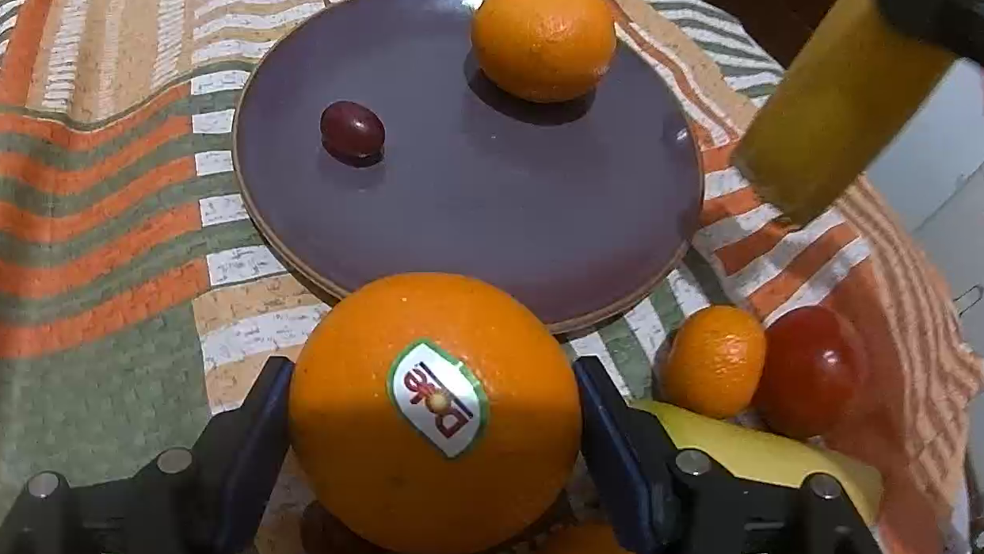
An instruction says 'move ___ from the mandarin near (713,362) to reach the dark red grape near (352,130)' in the camera's view. Which word would make it wrong, right or left?
Right
To turn away from the banana, should the wrist camera pan right or left?
Left
If the mandarin near (713,362) started tipping sideways toward the dark red grape near (352,130), which side of the mandarin near (713,362), right or left as the camera sees it, would need a brace?
Left
First claim: the dark red grape near (352,130) is nearer the camera than the banana. Second claim: the banana is nearer the camera than the dark red grape near (352,130). Which is false, the second claim or the first claim?
The first claim
If the arm drove the camera straight at either of the dark red grape near (352,130) or the banana at the same speed, which would leave more time to stop before impact?
The dark red grape
